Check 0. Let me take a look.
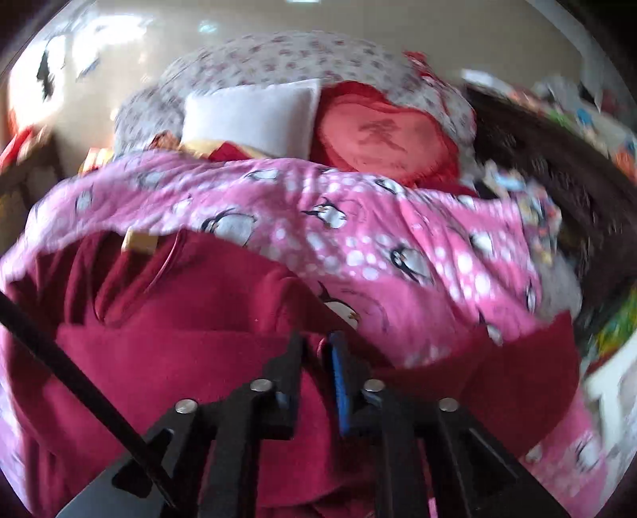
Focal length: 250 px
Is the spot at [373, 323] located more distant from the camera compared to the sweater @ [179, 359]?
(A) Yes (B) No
(A)
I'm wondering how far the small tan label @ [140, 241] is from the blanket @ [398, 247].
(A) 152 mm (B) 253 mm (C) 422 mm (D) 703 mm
(B)
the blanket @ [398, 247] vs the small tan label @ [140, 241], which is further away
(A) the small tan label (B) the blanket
(B)
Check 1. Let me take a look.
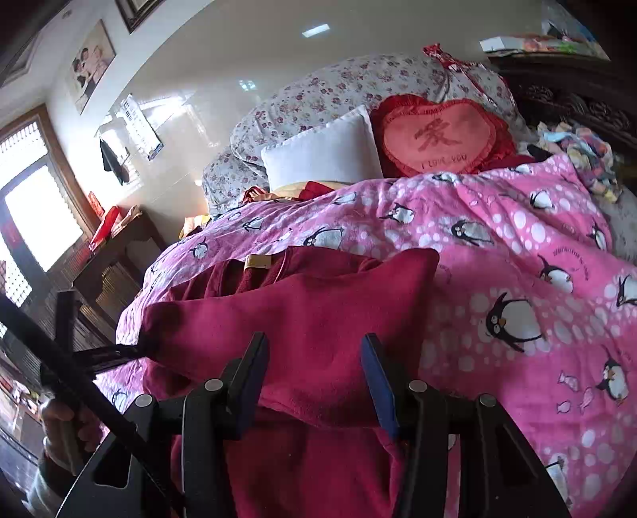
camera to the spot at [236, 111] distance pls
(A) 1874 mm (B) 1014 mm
(B)
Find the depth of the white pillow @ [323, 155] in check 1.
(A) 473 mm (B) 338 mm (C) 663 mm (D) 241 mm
(C)
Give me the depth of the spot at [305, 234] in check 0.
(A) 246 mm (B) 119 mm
(A)
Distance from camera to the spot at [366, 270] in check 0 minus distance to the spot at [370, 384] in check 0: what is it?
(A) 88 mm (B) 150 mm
(B)
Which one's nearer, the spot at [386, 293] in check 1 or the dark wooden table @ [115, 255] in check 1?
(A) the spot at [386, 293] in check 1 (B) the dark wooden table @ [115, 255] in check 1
(A)
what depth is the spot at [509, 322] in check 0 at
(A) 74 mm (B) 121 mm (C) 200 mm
(C)
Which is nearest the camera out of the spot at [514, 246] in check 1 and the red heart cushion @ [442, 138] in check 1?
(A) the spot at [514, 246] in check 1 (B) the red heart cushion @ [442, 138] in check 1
(A)
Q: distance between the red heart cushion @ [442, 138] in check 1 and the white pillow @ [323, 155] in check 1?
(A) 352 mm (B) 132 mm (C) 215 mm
(A)
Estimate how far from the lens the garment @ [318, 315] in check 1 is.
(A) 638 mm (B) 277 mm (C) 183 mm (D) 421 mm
(C)
